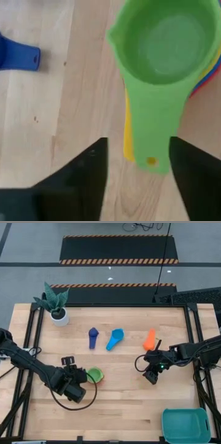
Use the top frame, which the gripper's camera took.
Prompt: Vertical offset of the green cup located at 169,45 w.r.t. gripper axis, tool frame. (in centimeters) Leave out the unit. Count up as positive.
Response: 5.2

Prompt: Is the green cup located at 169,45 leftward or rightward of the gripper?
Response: right

